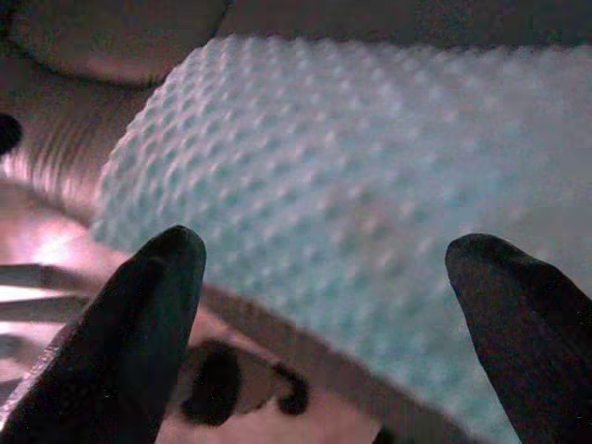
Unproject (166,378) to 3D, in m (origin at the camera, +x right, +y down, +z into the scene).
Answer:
(-0.027, 0.033, 0.076)

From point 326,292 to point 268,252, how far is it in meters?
0.03

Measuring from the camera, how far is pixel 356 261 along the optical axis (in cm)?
14.8

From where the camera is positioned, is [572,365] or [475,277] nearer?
[572,365]

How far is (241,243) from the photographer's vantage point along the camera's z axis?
17.6 cm

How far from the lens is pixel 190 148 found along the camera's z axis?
0.19 metres

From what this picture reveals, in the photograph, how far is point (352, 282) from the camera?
0.483 feet

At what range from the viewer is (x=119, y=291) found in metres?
0.07

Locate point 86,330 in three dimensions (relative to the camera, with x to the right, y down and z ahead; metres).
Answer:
(-0.035, 0.019, 0.062)

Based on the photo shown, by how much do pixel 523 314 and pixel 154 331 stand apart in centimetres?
7.0

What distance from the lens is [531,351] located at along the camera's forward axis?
69mm

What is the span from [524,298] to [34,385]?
86 millimetres

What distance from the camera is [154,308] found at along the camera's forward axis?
2.67 inches

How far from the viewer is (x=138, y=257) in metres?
0.08

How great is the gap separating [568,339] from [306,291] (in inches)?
4.35

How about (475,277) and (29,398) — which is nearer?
(29,398)

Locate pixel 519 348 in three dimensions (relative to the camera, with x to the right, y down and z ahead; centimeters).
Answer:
(4.4, 2.6, 7.3)

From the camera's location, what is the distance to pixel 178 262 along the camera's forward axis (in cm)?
8.2

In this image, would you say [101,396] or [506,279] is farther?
[506,279]

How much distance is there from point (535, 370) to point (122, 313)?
0.07m

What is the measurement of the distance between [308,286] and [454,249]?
7.4 centimetres
